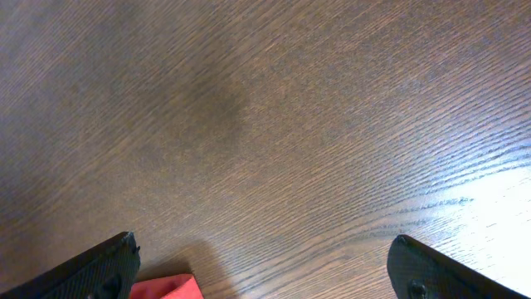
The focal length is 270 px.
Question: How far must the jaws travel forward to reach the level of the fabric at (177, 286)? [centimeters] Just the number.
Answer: 9.2

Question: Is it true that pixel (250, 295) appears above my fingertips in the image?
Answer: no

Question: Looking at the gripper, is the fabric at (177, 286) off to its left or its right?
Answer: left

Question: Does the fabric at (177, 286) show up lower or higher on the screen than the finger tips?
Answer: lower

